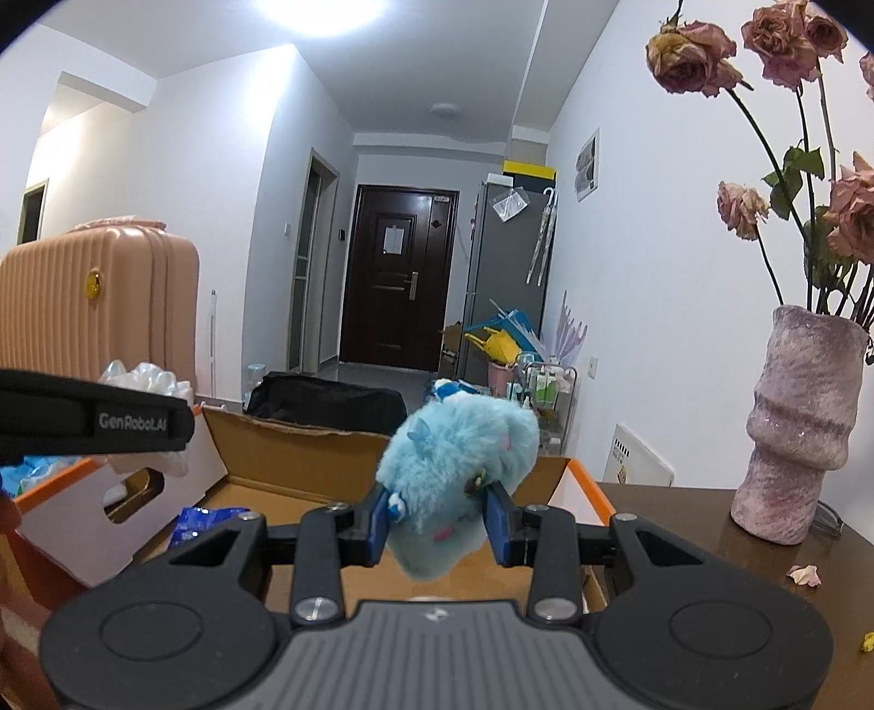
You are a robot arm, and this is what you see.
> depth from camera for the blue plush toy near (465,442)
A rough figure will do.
13 cm
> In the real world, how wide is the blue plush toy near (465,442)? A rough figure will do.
4 cm
